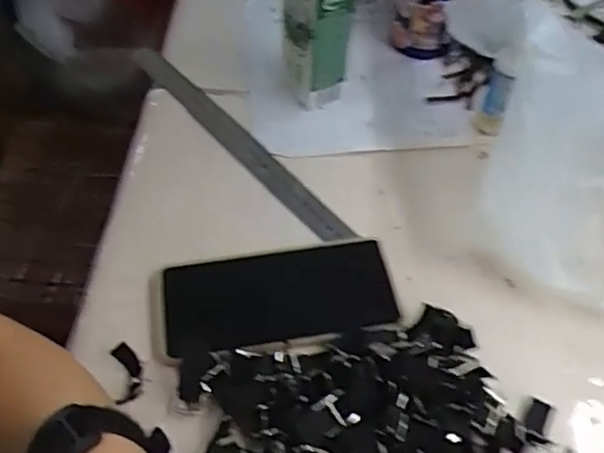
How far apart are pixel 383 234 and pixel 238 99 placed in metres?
0.196

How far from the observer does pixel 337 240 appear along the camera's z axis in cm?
46.2

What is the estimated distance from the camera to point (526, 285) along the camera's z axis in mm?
449

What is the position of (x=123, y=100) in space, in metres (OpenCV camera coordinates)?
(-0.281, -0.198, 0.982)

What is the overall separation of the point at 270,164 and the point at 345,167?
0.202ft

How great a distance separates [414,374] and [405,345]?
2.0 centimetres

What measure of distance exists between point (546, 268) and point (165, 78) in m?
0.365

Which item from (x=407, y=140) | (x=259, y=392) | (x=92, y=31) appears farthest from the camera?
(x=92, y=31)

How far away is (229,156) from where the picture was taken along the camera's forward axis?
1.748ft

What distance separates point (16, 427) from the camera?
0.344 meters

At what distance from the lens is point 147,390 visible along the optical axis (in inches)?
15.52

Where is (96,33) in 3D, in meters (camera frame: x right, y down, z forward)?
(-0.367, -0.345, 1.115)

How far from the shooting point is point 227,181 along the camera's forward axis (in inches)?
21.28

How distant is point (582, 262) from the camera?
1.423 feet

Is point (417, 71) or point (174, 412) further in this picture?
point (417, 71)

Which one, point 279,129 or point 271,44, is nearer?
point 279,129

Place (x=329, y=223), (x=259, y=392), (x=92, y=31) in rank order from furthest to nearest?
(x=92, y=31) → (x=329, y=223) → (x=259, y=392)

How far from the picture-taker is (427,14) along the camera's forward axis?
57.3 cm

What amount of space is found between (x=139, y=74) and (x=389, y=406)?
2.462 ft

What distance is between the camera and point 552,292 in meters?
0.442

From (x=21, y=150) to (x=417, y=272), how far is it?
63.1 centimetres

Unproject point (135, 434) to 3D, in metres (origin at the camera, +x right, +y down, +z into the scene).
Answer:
(-0.082, 0.103, 0.309)

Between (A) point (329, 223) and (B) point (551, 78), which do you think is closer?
(B) point (551, 78)
